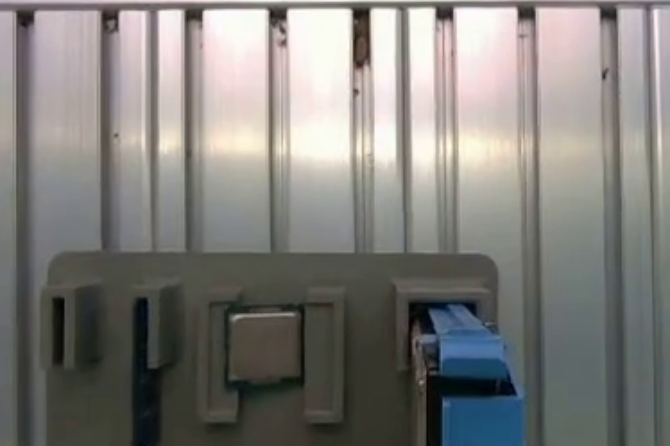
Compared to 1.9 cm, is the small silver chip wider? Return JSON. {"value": true}
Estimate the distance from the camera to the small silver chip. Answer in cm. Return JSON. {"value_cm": 31.8}
